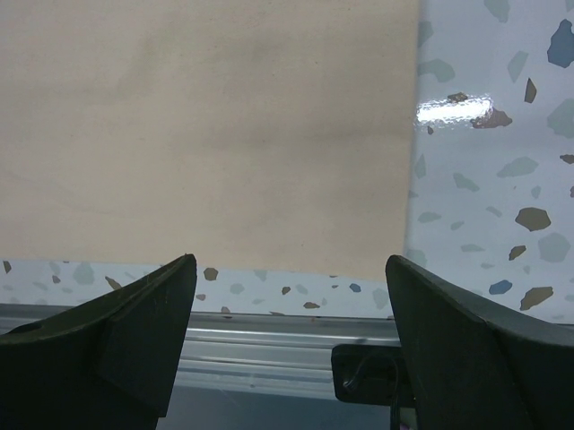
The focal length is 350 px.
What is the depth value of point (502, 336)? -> about 6.7 cm
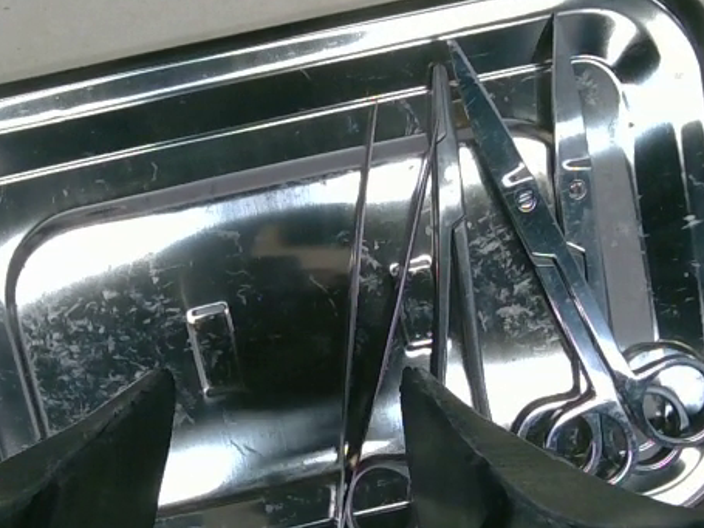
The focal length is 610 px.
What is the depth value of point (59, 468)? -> about 8.3 cm
